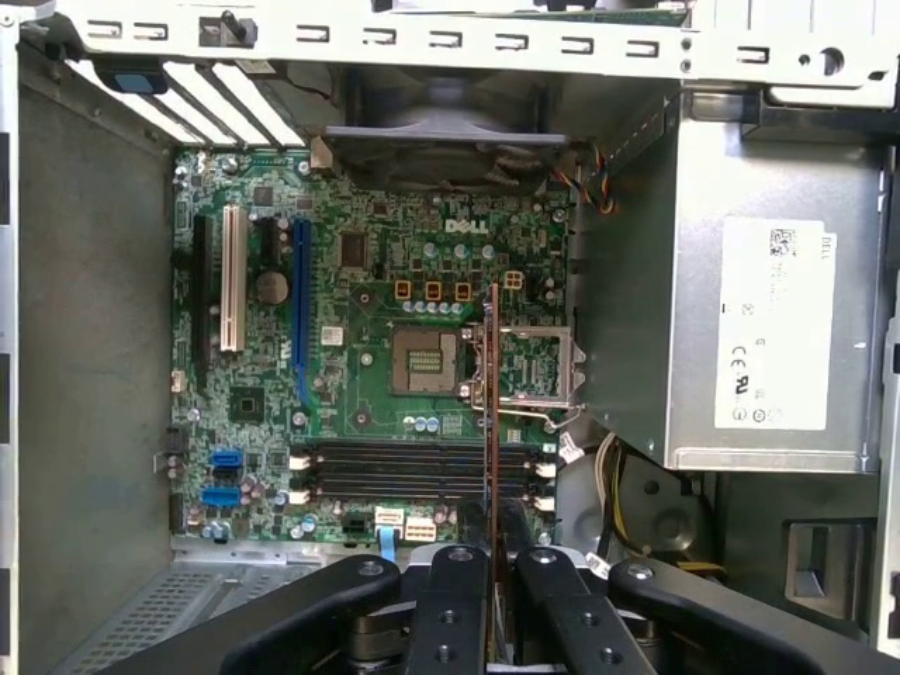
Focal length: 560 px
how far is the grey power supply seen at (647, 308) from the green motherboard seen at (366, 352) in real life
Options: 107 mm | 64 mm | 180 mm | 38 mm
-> 180 mm
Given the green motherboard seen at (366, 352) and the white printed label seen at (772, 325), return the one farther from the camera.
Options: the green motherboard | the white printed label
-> the green motherboard
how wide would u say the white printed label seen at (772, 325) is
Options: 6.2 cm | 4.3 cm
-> 4.3 cm
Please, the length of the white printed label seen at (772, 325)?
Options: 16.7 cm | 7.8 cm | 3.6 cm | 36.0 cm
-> 7.8 cm
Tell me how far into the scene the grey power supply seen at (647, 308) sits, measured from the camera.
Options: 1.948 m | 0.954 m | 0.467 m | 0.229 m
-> 0.229 m
